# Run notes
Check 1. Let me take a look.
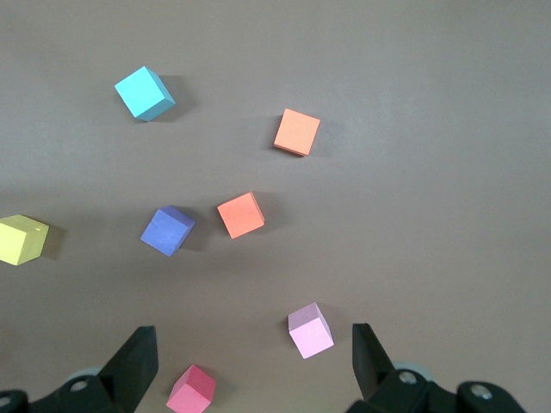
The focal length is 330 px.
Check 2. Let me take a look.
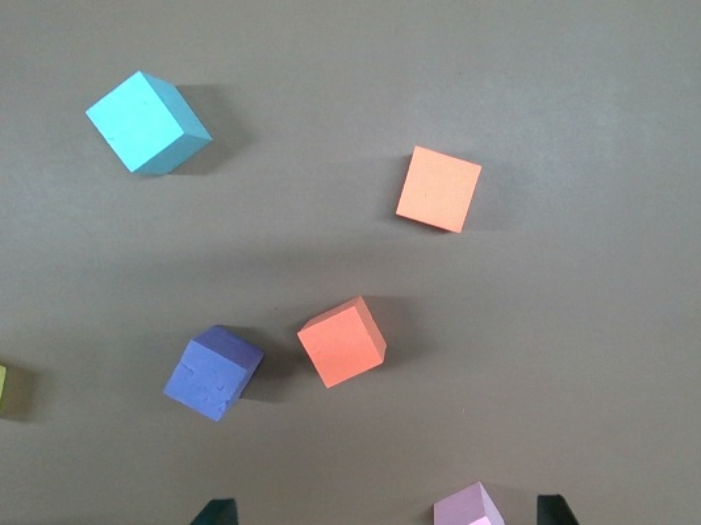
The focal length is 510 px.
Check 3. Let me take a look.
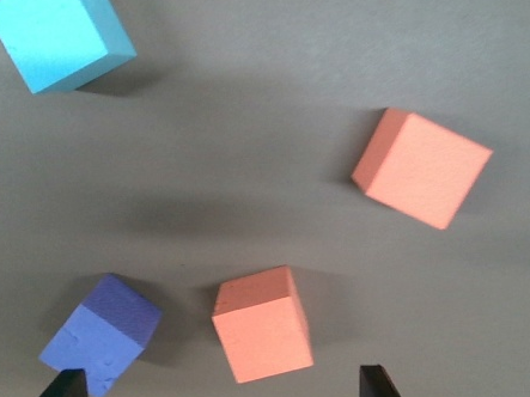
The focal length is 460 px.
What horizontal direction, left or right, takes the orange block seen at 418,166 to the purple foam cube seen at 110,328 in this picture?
left
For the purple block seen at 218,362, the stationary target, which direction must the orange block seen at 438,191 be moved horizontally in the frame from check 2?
left
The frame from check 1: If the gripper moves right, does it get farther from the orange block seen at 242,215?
yes
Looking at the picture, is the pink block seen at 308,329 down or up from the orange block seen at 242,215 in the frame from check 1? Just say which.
down
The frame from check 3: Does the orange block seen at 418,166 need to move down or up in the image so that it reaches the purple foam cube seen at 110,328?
down
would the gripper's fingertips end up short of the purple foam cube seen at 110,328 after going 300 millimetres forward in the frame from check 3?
no
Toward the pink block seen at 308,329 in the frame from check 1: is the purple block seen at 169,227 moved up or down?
down
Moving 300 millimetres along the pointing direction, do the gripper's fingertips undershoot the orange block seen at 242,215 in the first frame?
yes
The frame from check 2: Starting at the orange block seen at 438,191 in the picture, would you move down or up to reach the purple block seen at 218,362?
down
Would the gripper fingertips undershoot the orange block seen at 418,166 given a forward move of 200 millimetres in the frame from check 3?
no
